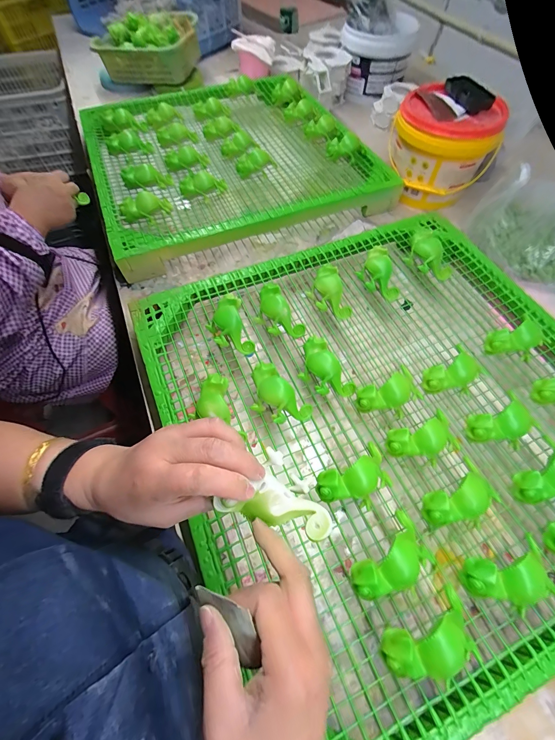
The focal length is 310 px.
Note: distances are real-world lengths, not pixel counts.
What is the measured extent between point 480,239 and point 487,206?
6.0 centimetres

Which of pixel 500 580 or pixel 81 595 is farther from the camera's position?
pixel 500 580

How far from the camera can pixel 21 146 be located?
1.165 m

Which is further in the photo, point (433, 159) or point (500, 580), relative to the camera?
point (433, 159)

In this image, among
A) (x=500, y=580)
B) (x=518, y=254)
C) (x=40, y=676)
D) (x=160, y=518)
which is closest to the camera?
(x=40, y=676)

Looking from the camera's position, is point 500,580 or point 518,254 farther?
point 518,254

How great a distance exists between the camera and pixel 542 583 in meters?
0.305

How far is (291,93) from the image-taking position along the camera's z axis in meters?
0.843

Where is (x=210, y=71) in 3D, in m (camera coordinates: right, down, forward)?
(-0.246, -1.102, 1.162)

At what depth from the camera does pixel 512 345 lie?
0.451m

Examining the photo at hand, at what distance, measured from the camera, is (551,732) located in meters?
0.317

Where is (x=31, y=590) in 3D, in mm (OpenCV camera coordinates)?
(-127, 114, 163)

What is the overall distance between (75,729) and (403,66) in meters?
1.383

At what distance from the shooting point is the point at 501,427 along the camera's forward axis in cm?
39.0

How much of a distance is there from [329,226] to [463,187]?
0.957 feet

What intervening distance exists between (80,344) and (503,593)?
0.824 metres

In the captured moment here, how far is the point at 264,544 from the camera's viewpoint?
23.5 cm

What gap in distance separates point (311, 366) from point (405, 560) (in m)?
0.245

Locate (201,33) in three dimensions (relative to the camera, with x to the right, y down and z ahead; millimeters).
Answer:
(-252, -1113, 1039)

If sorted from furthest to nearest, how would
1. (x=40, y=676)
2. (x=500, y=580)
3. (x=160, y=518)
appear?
1. (x=500, y=580)
2. (x=160, y=518)
3. (x=40, y=676)

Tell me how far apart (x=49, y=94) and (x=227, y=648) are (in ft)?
5.251

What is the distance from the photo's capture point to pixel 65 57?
3.363 ft

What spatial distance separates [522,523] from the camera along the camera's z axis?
365 mm
